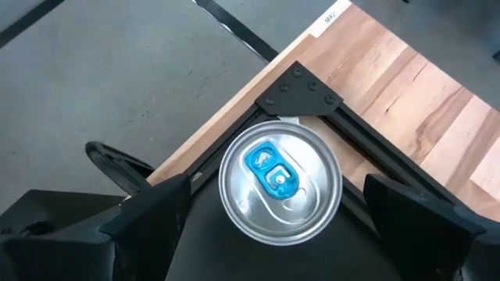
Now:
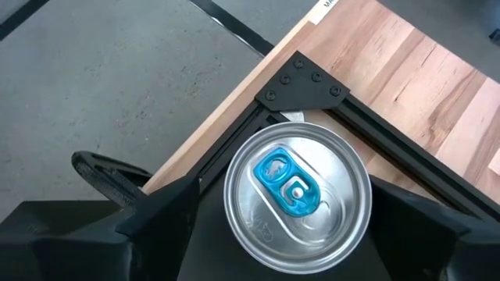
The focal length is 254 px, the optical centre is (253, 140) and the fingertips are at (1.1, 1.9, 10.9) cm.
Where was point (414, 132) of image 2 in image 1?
[402, 142]
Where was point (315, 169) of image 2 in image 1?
[296, 161]
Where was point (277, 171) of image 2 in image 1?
[264, 160]
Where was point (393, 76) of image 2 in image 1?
[386, 88]
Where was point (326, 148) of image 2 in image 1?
[308, 145]
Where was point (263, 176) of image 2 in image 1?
[252, 164]
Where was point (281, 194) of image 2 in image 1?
[267, 180]
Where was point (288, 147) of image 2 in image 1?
[275, 141]
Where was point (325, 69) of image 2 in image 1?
[321, 79]
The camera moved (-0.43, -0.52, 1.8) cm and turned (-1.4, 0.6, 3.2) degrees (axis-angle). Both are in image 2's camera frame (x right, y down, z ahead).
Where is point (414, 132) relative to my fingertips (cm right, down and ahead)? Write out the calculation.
Same point in image 1: (402, 142)
Lens distortion: small
Without the rotation = (402, 142) rotated by (1.4, -0.6, -3.2) degrees = (398, 128)
Parallax in x = 398 - 414 = -16 px
Pixels from centre = 398 - 253 = 145 px
Depth = (focal length * move right - pixels from centre * move ahead) / parallax = (254 * (-0.43) - 145 * 1.8) / (-16) = (-109.22 - 261) / (-16) = -370.22 / (-16) = 23.1 cm
Right of the camera: about 14.8 cm
Down from the camera: about -0.8 cm
Offset = (right, down, depth) - fingertips = (14.8, -0.8, 23.1) - (1.1, 1.9, 10.9) = (13.7, -2.7, 12.2) cm
Between the fingers? no
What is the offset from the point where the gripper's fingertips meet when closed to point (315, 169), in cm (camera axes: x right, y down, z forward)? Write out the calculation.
Same point in image 1: (296, 161)
Lens distortion: small
Without the rotation = (296, 161) rotated by (1.4, -0.6, -3.2) degrees = (294, 152)
Parallax in x = 294 - 315 = -21 px
Pixels from centre = 294 - 253 = 41 px
Depth = (focal length * move right - pixels from centre * move ahead) / parallax = (254 * (-0.43) - 41 * 1.8) / (-21) = (-109.22 - 73.8) / (-21) = -183.02 / (-21) = 8.7 cm
Right of the camera = (x - centre x) * depth / focal length = (315 - 253) * 8.7 / 254 = 2.1 cm
Down from the camera = (y - centre y) * depth / focal length = (169 - 140) * 8.7 / 254 = 1.0 cm
Offset = (right, down, depth) - fingertips = (2.1, 1.0, 8.7) - (1.1, 1.9, 10.9) = (1.0, -0.9, -2.2) cm
Between the fingers? maybe
